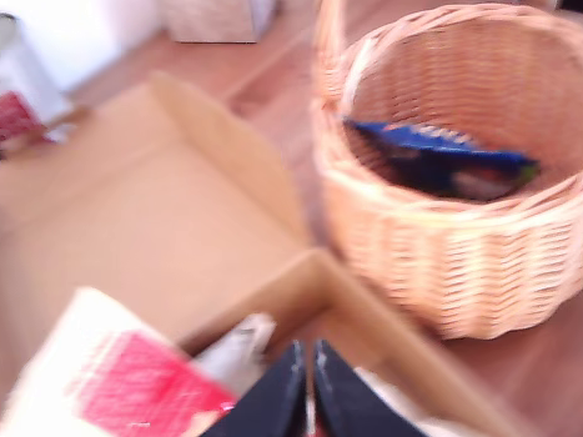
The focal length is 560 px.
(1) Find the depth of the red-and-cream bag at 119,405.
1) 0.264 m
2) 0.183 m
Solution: 1)
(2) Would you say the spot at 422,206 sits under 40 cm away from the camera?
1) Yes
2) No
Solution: 1)
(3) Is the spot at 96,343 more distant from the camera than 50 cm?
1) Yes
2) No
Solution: 2)
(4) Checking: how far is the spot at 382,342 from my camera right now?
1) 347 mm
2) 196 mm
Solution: 1)
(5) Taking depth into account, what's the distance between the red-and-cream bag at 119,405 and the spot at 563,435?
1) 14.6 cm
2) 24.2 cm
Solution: 2)
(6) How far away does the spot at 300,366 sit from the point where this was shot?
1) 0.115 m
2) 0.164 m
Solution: 1)
